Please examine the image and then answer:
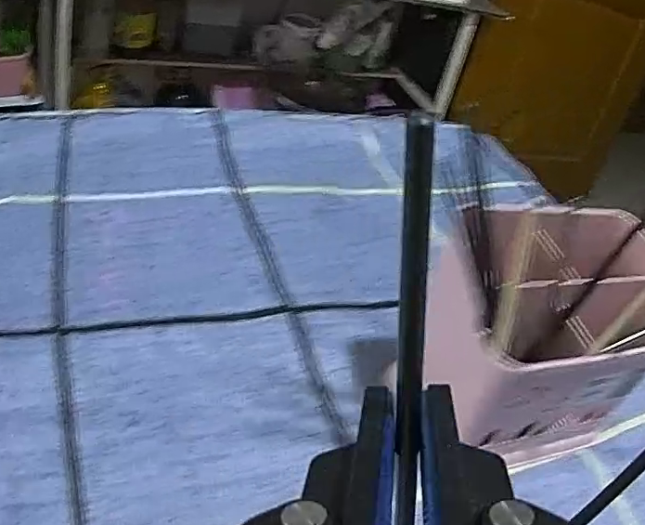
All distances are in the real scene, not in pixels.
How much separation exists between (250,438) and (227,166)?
0.291m

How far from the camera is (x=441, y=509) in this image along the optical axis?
0.261 feet

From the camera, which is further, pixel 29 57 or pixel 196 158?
pixel 29 57

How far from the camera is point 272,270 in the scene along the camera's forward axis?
0.443 m

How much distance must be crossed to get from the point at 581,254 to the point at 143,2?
140.1cm

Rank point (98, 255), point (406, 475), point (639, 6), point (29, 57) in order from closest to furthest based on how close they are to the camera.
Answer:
1. point (406, 475)
2. point (98, 255)
3. point (29, 57)
4. point (639, 6)

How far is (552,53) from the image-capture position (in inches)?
63.57

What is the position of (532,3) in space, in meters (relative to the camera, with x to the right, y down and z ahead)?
(0.592, -0.761, 1.465)

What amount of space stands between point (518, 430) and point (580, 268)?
0.124 m

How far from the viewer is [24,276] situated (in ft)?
1.257

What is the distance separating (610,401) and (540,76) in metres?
1.579

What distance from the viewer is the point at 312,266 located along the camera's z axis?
45.6 centimetres

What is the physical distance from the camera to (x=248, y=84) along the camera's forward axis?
5.110 ft

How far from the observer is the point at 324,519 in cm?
7.9

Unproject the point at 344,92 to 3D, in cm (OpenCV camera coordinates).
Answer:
(5.4, -46.1, 151.1)

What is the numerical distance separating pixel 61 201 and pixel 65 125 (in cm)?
12.3

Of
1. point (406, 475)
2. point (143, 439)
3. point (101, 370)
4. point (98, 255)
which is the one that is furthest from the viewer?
point (98, 255)

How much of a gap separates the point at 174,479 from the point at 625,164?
294.6cm

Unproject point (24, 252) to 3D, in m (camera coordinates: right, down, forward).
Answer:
(-0.233, -0.007, 0.401)

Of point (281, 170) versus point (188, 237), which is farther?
point (281, 170)

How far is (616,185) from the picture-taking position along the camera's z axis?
2.428m

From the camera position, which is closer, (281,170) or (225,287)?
(225,287)

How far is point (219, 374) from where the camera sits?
360mm
